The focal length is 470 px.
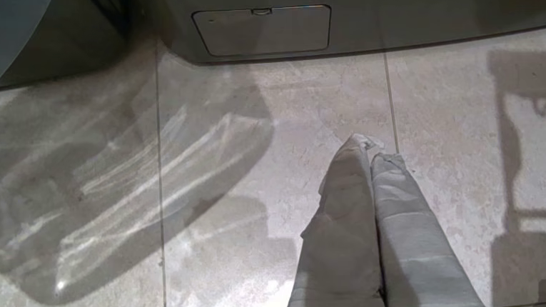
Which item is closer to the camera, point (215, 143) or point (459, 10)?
point (459, 10)

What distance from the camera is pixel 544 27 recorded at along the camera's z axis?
66.8 cm

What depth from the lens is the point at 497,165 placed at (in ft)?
2.049

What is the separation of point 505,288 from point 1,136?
723 mm

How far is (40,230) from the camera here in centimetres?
65.5

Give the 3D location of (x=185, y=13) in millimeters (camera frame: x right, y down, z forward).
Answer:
(-97, -158, 558)

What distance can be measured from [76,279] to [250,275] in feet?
0.751

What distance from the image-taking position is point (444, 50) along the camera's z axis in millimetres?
675

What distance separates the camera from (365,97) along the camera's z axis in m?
0.667

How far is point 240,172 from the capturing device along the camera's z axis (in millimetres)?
653

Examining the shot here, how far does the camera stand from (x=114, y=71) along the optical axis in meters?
0.706

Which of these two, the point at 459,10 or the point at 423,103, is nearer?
the point at 459,10

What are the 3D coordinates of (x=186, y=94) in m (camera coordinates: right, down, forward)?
(-0.120, -0.082, 0.688)

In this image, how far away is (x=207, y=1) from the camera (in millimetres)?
534

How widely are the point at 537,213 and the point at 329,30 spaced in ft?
1.237

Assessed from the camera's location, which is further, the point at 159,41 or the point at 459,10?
the point at 159,41

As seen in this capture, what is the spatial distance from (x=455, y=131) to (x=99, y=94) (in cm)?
50.9

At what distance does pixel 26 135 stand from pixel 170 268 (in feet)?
0.912

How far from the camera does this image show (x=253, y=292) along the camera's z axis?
1.998 feet

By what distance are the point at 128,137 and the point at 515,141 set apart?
54.7 cm

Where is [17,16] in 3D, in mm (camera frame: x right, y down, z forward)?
(-164, -88, 329)
